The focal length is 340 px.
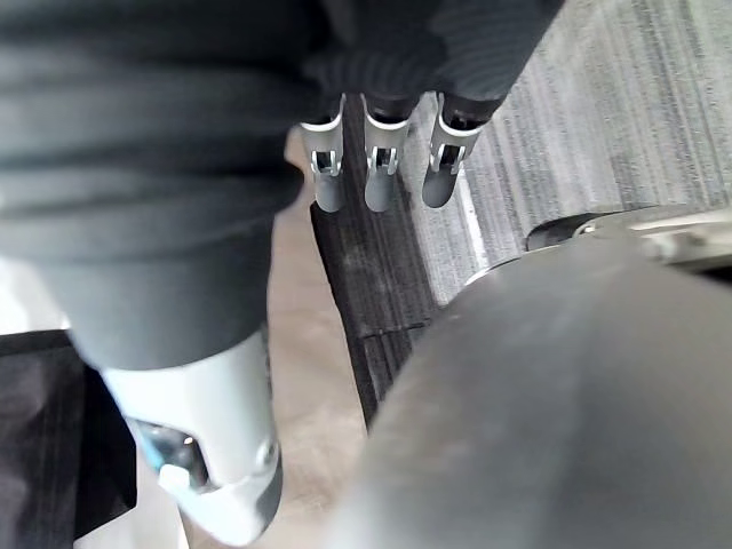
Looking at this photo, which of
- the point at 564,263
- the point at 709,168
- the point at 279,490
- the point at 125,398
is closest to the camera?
the point at 125,398

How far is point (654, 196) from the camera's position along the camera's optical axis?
0.455 metres

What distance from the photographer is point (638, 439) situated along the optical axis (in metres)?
0.083

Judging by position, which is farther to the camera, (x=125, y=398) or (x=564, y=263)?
(x=564, y=263)

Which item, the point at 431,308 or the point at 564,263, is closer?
the point at 564,263

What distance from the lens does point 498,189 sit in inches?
21.39

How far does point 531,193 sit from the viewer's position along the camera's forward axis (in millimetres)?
523

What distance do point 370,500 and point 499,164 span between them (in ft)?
1.834

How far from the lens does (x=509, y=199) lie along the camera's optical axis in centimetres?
53.6

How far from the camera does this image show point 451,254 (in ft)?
1.861

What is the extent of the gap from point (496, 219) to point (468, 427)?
50.5 centimetres

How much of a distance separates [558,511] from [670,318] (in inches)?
2.54

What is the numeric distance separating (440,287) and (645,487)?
0.506 meters

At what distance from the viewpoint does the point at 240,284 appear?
60mm

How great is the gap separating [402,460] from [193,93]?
97 millimetres

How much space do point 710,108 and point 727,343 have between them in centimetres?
54.9

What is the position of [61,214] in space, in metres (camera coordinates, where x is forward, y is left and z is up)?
(0.046, 0.039, 0.010)

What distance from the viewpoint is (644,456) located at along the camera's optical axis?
0.080 metres

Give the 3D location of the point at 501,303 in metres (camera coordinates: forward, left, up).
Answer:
(0.123, -0.052, -0.006)

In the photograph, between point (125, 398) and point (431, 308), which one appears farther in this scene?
point (431, 308)

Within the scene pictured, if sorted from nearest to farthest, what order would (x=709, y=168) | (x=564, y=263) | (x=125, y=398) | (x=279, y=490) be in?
(x=125, y=398), (x=279, y=490), (x=564, y=263), (x=709, y=168)

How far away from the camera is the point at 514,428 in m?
0.093

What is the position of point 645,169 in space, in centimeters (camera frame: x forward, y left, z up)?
(45.9, -38.6, 15.8)
